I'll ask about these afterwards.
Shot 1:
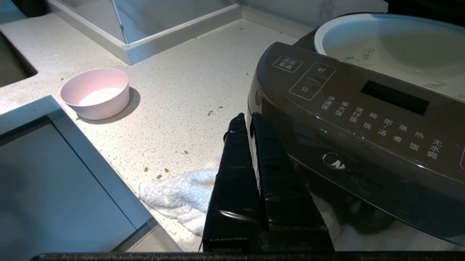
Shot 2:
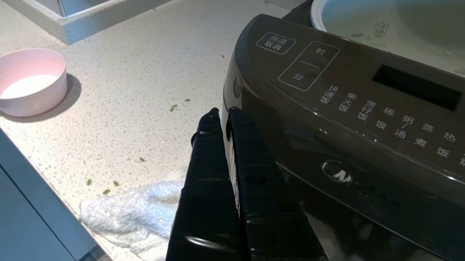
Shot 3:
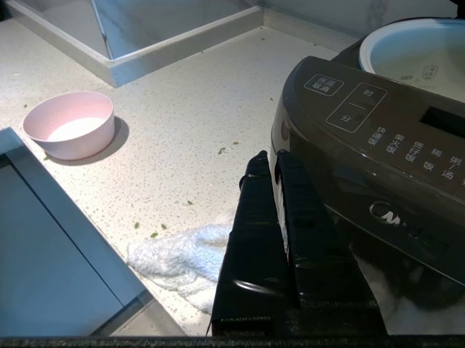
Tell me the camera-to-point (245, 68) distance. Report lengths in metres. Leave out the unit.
0.626
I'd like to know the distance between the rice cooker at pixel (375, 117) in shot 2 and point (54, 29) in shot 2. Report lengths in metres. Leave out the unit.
0.575
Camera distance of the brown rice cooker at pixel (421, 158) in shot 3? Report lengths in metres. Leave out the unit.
0.150
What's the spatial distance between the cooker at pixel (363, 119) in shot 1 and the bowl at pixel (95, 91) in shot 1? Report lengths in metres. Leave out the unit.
0.498
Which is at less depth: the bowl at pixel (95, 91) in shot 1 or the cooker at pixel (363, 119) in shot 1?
cooker
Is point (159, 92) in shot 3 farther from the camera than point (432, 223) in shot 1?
yes
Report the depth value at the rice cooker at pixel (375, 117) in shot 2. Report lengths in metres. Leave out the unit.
0.162
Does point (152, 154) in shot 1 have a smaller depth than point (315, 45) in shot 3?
yes
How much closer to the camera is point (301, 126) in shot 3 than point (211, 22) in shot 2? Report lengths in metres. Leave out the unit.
0.452
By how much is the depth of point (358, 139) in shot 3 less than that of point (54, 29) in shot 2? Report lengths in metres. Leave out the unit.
0.372
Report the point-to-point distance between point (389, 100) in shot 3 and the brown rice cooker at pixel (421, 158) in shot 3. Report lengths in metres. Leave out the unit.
0.047
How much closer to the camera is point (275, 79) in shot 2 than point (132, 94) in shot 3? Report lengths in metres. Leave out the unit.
0.387
